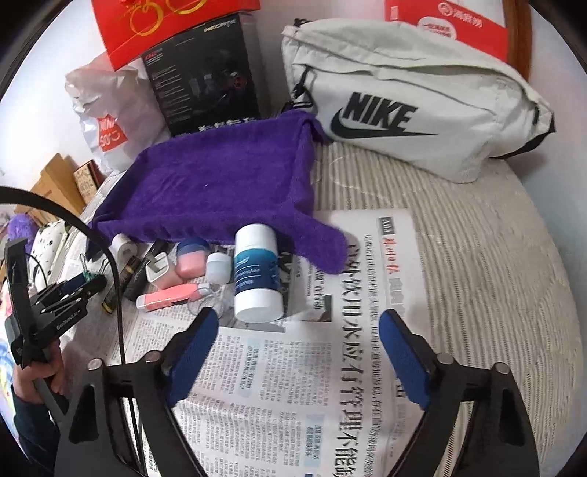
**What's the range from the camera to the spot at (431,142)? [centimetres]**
It's 21.1 centimetres away.

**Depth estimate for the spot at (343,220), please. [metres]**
It's about 0.213 metres away.

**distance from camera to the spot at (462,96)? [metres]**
0.156 metres or so.

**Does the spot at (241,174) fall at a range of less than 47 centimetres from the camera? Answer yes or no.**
Yes

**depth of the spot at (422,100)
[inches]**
7.2 inches.

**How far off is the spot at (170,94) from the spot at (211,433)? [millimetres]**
Around 513 millimetres, point to point.

